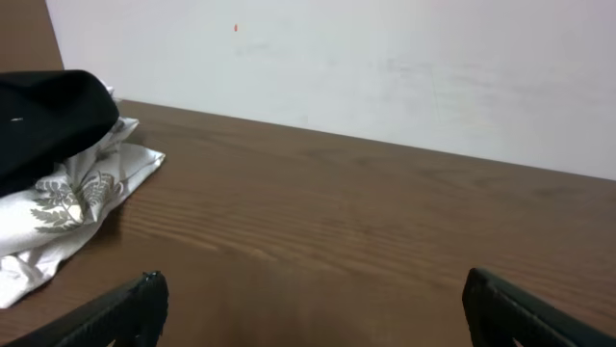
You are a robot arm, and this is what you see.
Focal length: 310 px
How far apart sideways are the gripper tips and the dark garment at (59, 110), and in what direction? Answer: left by 22.9 cm
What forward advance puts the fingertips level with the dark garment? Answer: approx. 20.7 cm
